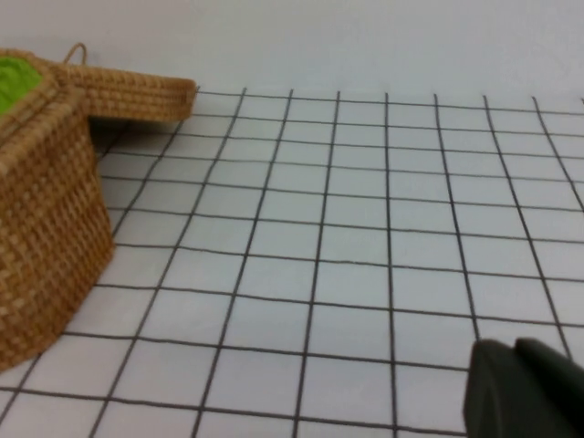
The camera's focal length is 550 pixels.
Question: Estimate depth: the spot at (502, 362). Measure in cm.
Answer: 10.3 centimetres

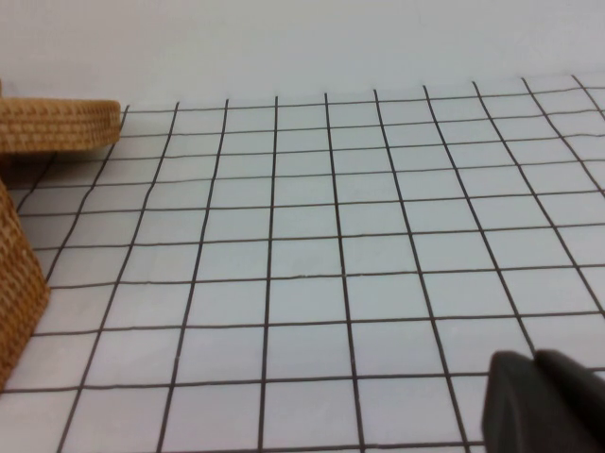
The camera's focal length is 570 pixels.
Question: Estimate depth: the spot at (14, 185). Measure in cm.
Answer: 48.8 centimetres

